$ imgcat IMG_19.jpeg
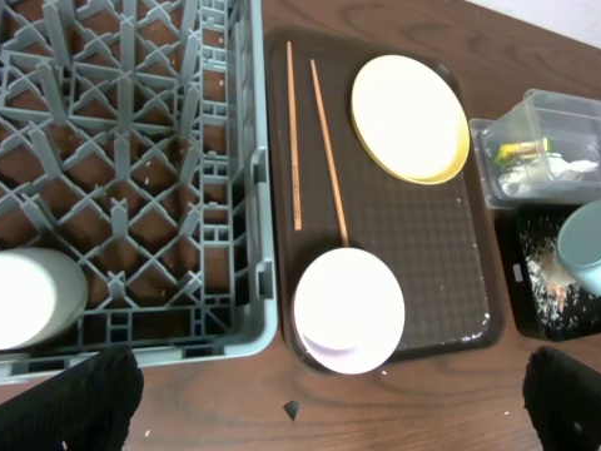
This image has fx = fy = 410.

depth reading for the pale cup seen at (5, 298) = 25.0 cm
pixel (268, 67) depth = 48.1 cm
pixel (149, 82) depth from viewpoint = 41.4 cm
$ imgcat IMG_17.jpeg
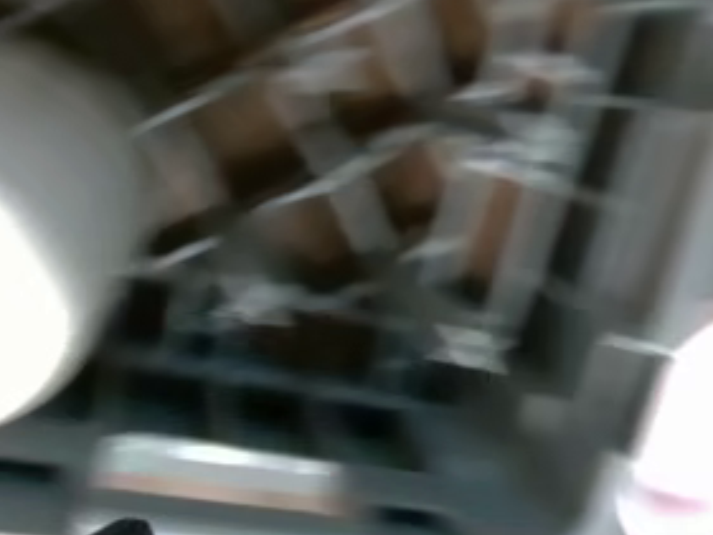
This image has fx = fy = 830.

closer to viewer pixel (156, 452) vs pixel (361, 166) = pixel (156, 452)
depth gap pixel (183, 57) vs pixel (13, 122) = 7.2 cm
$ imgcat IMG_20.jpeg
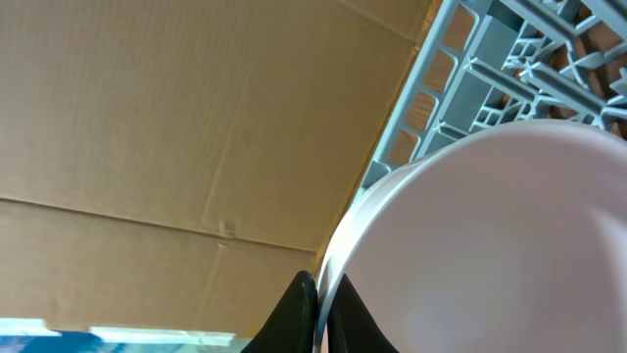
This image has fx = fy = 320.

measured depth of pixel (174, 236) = 48.3 cm
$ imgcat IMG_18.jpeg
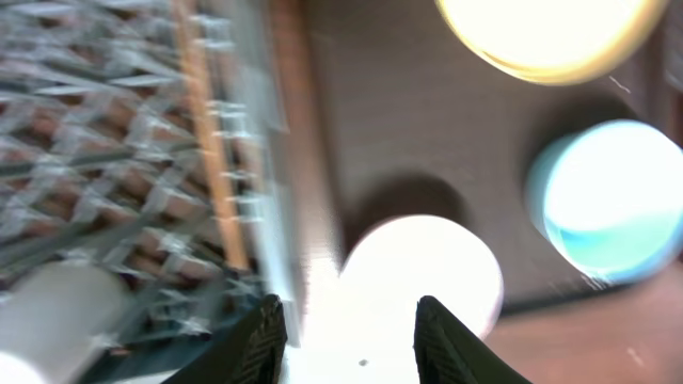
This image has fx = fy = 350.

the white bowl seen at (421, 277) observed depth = 29.5 cm
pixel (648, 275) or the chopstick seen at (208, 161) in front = the chopstick seen at (208, 161)
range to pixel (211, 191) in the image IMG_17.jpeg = 26.2 cm
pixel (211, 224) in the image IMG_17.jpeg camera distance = 26.1 cm
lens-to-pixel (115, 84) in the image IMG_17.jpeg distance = 24.6 cm
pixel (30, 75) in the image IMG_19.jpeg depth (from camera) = 37.2 cm
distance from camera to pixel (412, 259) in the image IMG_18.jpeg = 29.2 cm
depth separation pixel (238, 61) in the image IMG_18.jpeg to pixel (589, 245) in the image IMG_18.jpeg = 8.5 cm
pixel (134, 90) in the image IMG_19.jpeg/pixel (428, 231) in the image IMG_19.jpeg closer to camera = pixel (134, 90) in the image IMG_19.jpeg
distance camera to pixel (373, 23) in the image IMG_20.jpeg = 44.0 cm
